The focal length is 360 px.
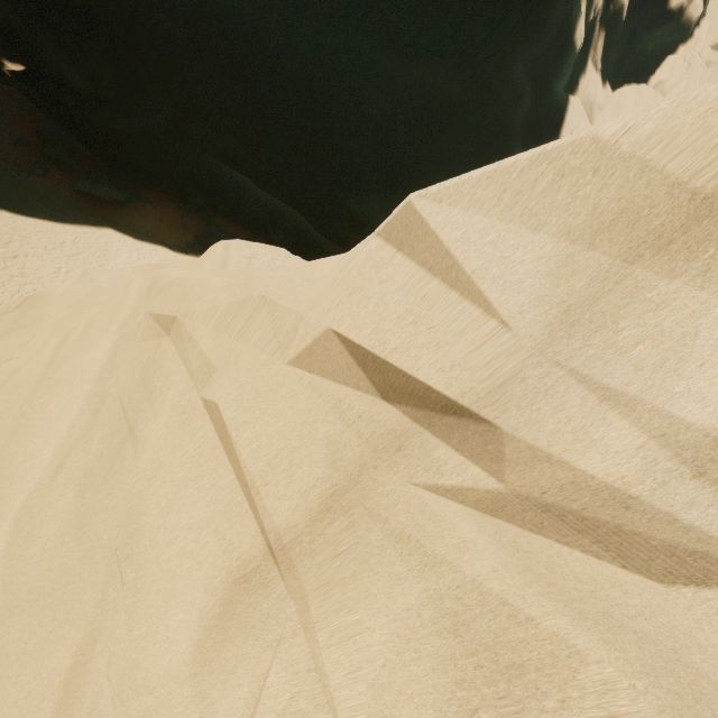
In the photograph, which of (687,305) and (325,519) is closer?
(687,305)

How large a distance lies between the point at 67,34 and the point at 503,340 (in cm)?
3282

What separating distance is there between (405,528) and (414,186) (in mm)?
36956

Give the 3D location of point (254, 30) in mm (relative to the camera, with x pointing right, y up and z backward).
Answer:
(-6446, 20167, -22062)

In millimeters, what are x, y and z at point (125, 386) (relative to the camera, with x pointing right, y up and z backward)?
(-3431, -403, -5266)

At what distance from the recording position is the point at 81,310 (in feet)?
25.8

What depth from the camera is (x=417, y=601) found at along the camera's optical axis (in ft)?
6.01

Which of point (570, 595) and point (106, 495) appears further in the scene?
point (106, 495)

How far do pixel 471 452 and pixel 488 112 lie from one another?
129ft

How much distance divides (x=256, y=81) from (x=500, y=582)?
102 ft

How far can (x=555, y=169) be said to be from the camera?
5.59ft

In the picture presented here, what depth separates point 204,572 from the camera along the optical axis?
10.5 feet

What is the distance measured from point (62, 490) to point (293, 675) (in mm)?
4405

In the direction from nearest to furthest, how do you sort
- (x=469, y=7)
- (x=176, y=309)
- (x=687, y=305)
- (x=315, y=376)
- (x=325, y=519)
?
1. (x=687, y=305)
2. (x=325, y=519)
3. (x=315, y=376)
4. (x=176, y=309)
5. (x=469, y=7)

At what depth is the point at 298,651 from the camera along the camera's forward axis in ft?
7.73

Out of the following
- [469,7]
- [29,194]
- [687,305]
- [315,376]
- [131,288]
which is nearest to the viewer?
[687,305]

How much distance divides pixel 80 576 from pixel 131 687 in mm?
1750

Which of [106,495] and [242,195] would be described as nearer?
[106,495]

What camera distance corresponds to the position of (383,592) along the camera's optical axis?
196 centimetres

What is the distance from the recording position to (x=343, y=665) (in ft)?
6.42

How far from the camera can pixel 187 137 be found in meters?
26.0

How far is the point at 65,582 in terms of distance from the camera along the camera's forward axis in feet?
13.8

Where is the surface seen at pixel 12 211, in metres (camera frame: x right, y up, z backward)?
(-21.00, 8.95, -21.78)
